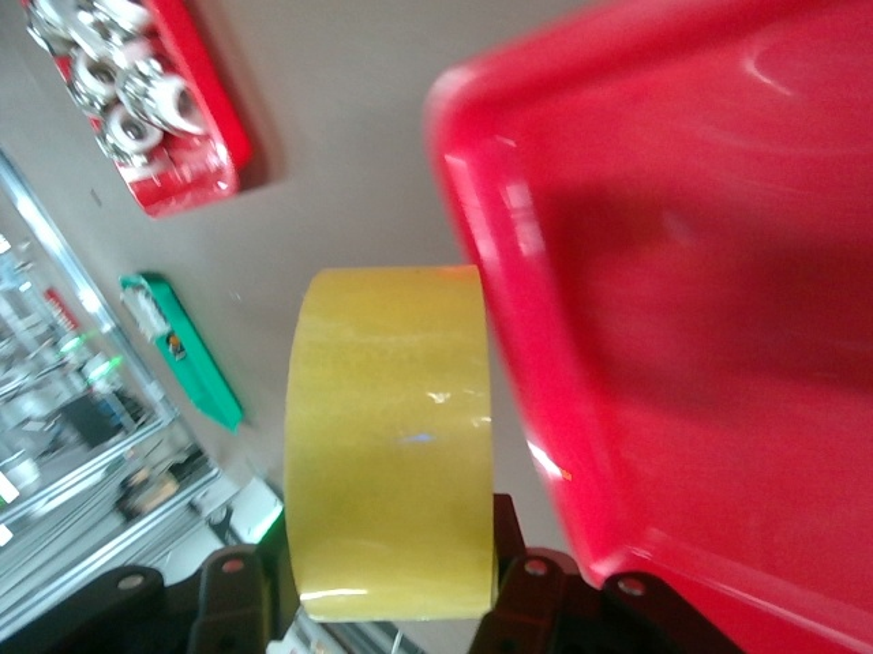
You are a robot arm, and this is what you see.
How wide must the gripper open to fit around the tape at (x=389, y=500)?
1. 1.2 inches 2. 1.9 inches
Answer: 2. 1.9 inches
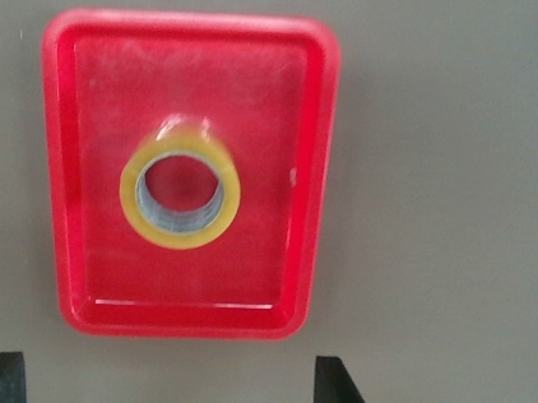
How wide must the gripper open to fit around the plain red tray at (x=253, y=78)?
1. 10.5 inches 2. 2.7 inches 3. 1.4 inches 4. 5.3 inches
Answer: 1. 10.5 inches
